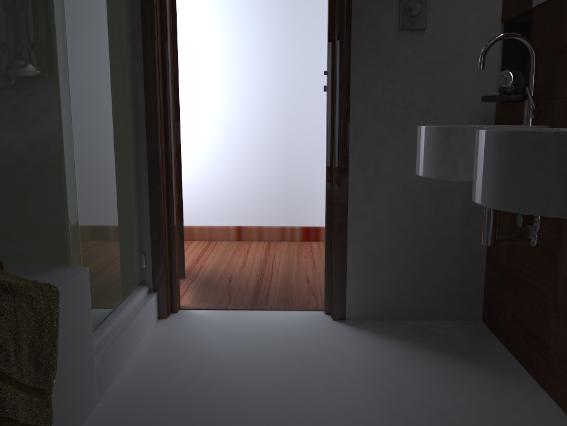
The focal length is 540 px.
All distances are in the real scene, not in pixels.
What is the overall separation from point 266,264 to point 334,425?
1810mm

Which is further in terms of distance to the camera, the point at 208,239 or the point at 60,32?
the point at 208,239

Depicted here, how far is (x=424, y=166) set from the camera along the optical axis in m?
1.79

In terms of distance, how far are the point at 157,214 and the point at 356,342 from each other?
101 centimetres

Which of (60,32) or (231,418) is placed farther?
(231,418)

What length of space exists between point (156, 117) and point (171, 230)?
0.51 m

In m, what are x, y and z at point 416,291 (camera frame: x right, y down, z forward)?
(0.59, 0.35, 2.41)

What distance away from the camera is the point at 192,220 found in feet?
13.1

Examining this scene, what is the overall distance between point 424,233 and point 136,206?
4.09 ft

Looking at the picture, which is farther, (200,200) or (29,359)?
(200,200)

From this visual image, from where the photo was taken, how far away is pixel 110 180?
2.00 m

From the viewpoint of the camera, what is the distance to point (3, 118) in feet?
5.21

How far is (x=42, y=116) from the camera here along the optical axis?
5.19 ft

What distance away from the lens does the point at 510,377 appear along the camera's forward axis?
1904 millimetres

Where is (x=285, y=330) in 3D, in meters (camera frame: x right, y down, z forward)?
(0.01, 0.50, 2.33)

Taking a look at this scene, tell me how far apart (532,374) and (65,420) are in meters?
1.52

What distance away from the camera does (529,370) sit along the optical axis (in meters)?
1.93

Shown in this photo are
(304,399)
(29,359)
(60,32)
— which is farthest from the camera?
(304,399)

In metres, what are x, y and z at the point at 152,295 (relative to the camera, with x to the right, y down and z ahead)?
(-0.57, 0.36, 2.39)

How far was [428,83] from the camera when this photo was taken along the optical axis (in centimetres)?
226

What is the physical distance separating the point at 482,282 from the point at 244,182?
2008 mm

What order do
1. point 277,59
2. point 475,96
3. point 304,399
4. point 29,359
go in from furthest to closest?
point 277,59, point 475,96, point 304,399, point 29,359

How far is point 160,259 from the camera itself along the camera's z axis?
2418mm
